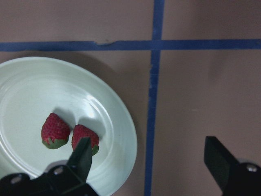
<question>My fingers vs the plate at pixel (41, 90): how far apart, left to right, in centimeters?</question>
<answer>12 cm to the left</answer>
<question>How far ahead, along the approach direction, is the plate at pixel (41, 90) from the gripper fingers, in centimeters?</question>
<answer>6 cm</answer>
